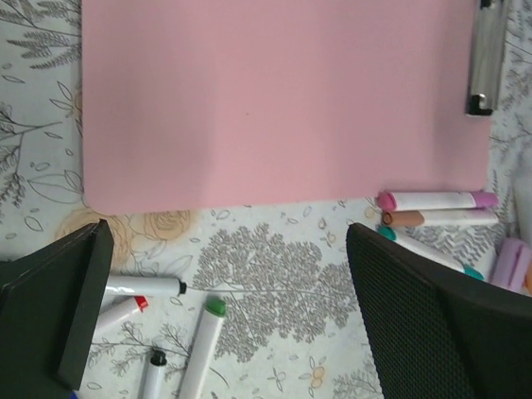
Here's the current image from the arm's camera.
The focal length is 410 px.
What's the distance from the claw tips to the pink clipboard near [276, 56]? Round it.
approx. 5 inches

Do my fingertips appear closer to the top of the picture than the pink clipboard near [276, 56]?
no

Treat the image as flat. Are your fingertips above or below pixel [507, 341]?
above

